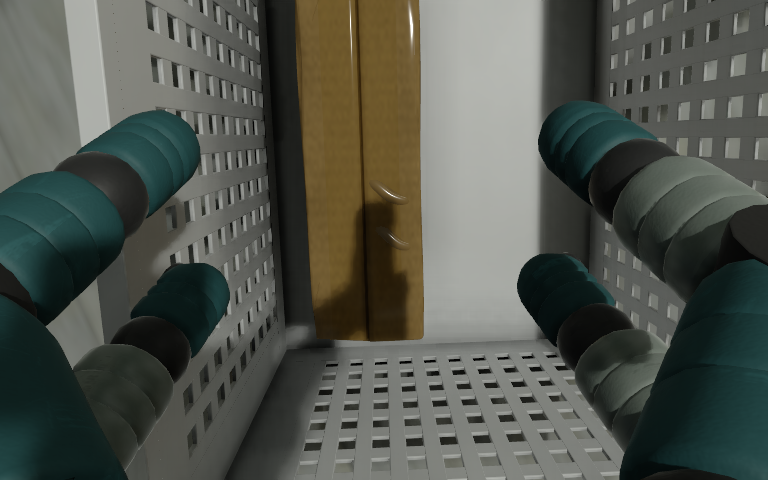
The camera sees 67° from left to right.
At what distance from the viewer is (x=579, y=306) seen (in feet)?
0.40

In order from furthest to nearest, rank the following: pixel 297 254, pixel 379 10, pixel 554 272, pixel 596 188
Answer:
pixel 297 254 > pixel 379 10 > pixel 554 272 > pixel 596 188

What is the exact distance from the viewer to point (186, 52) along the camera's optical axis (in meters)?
0.23

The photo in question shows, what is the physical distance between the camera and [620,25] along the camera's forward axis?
0.34 m

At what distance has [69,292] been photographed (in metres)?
0.08

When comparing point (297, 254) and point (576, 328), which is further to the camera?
point (297, 254)

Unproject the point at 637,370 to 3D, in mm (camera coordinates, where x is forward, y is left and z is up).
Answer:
(104, -45, -23)

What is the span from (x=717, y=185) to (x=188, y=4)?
8.54 inches

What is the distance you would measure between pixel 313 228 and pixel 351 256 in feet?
0.07

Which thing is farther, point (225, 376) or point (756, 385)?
point (225, 376)

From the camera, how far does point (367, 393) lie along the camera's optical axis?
0.34 meters

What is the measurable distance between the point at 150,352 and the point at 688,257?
95 mm

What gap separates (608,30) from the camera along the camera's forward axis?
1.157 ft

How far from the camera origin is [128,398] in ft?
0.34

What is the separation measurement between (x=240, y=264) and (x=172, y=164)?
19.7cm

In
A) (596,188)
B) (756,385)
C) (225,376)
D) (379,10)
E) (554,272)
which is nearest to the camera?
(756,385)

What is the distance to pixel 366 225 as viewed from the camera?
9.85 inches

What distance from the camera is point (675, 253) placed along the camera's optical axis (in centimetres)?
8.2

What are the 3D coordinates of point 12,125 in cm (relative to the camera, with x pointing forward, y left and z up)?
(37.2, 23.8, 7.3)

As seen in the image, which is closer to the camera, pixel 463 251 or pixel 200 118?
pixel 200 118

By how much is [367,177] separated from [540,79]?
183mm

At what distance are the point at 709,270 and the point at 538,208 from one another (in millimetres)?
316

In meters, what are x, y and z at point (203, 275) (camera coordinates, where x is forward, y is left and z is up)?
(0.130, 0.040, -0.008)
